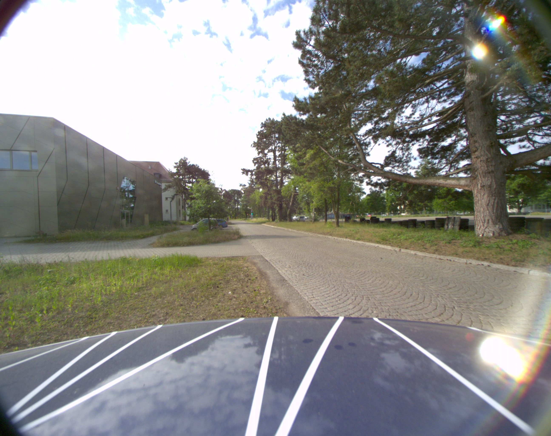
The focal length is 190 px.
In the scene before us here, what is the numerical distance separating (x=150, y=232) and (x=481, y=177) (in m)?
21.3

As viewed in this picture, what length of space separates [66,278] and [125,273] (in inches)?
53.6

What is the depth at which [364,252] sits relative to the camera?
838 centimetres

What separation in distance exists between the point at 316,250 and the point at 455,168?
11498 mm

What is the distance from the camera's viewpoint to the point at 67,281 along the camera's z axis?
16.7ft

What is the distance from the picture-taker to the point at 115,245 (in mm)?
12223

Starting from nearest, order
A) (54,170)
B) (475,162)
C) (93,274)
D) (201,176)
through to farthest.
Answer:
(93,274) → (475,162) → (54,170) → (201,176)

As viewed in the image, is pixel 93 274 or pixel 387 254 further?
pixel 387 254

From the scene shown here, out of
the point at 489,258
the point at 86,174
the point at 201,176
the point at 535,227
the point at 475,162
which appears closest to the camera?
the point at 489,258

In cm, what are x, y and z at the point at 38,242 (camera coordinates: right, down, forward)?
(-1566, 144, 1273)

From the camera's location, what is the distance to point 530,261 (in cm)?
530

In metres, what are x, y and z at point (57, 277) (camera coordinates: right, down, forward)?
(-6.06, 1.57, 5.34)

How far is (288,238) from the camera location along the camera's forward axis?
13981 millimetres

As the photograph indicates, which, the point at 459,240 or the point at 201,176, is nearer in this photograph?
the point at 459,240

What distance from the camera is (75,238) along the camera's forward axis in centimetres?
1360

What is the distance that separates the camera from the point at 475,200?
7865 millimetres

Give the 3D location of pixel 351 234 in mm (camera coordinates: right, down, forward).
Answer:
(5055, 977, 12981)

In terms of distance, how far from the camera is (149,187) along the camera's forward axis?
118 feet

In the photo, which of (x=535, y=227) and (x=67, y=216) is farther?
(x=67, y=216)

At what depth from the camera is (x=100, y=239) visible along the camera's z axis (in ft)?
44.6

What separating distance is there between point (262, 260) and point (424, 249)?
659 centimetres

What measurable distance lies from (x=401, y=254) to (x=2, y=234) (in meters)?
28.1

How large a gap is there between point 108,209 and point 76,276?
23424mm
